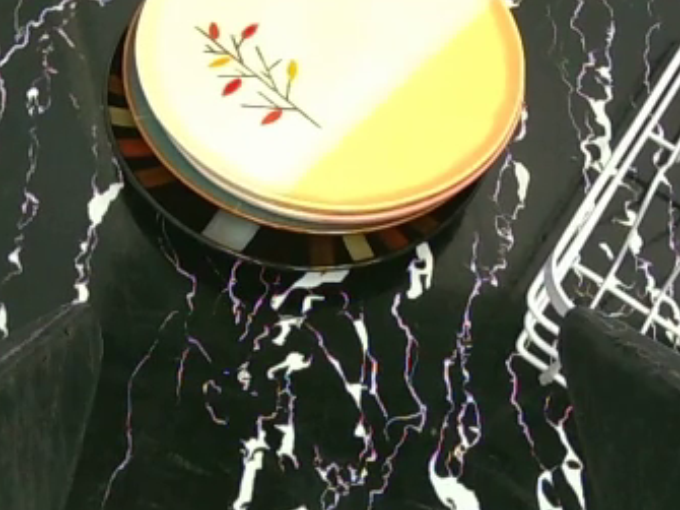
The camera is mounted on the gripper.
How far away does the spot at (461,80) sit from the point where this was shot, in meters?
0.423 m
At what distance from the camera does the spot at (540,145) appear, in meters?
0.484 m
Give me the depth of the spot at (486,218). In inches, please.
18.0 in
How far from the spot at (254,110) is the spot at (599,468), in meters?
0.304 m
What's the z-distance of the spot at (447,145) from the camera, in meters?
0.405 m
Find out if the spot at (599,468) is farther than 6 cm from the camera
yes
